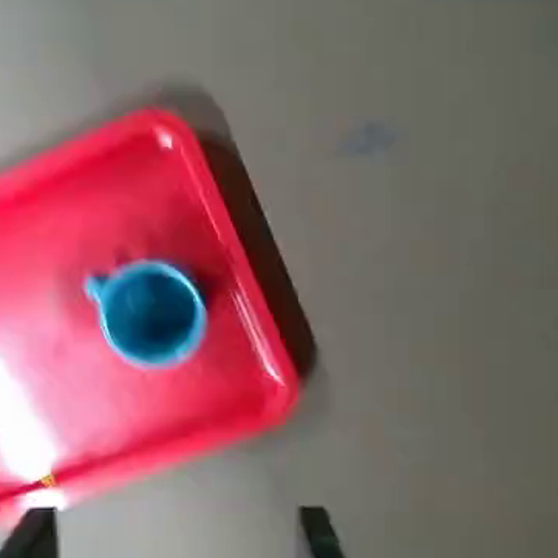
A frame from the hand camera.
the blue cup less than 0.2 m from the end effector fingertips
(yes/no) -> no
